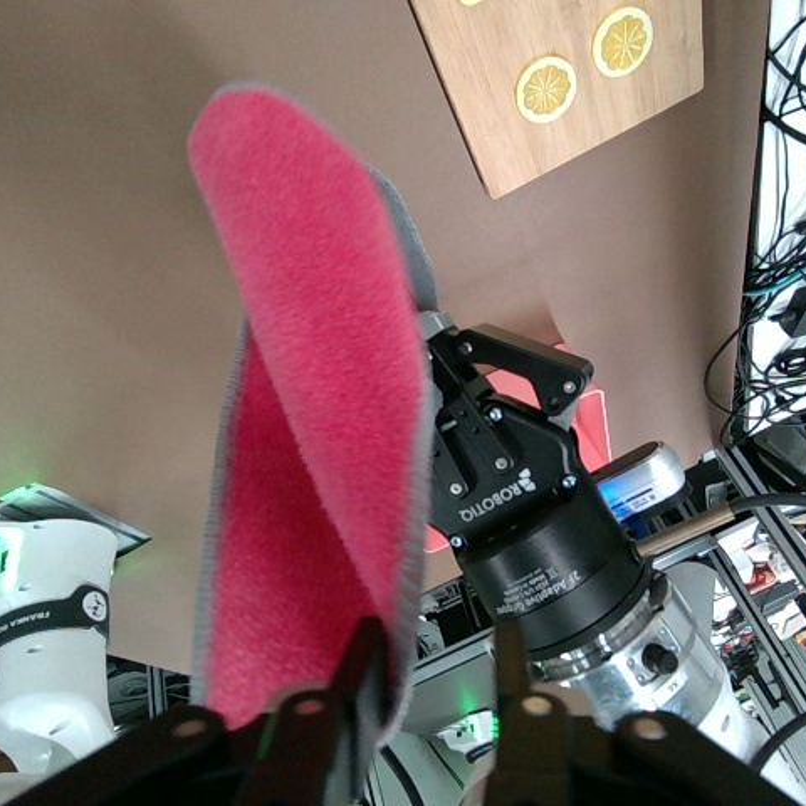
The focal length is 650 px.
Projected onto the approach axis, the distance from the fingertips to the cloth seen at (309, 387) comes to 18 mm.
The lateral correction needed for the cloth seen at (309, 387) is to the left.
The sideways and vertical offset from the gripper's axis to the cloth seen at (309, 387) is 36 mm to the left and 67 mm up.
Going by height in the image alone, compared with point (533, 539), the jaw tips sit lower.
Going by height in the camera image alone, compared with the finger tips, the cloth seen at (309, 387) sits higher.
